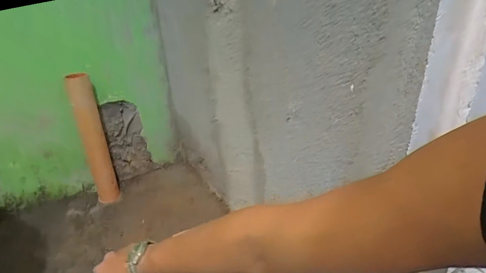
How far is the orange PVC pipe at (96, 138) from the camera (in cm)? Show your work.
Edges: (75, 73), (113, 202)
True span ≈ 37.8 cm
Span in the image = √((113 − 75)² + (202 − 73)²) = 134 px
Focal length ≈ 320 px
Distance = focal length × true span / span in the image = 320 × 37.8 / 134 = 90.3 cm
